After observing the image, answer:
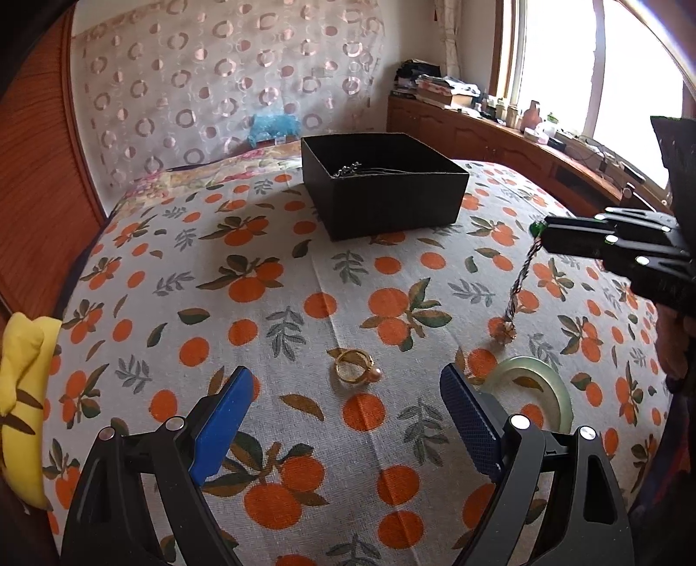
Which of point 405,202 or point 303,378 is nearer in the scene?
point 303,378

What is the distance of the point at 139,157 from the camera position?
1.308 meters

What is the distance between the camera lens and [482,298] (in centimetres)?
18.1

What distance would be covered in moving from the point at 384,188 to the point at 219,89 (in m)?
1.957

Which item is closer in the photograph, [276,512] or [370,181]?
[276,512]

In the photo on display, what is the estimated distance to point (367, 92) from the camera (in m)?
1.675

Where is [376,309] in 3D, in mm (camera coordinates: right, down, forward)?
(18, 8, 171)

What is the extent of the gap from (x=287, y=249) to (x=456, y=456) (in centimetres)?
18.5

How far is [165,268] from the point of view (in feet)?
0.631

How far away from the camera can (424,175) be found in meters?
0.189

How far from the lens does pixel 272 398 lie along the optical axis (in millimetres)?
130

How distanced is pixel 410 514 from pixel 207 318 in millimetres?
166

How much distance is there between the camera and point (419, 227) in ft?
0.761

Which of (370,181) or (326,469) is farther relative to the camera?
(370,181)

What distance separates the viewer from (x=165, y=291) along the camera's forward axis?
0.573 feet

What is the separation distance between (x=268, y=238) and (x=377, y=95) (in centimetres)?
221.4

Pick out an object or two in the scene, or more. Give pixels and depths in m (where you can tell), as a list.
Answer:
- pale green bangle (537, 386)
- orange-print bedspread (262, 277): 0.186 m
- gold pearl ring (355, 365)
- wooden cabinet (521, 147): 1.002 m
- chain (520, 281)
- curtain (218, 87): 1.263 m

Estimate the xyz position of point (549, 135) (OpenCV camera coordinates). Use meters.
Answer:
(1.166, -0.933, 1.000)
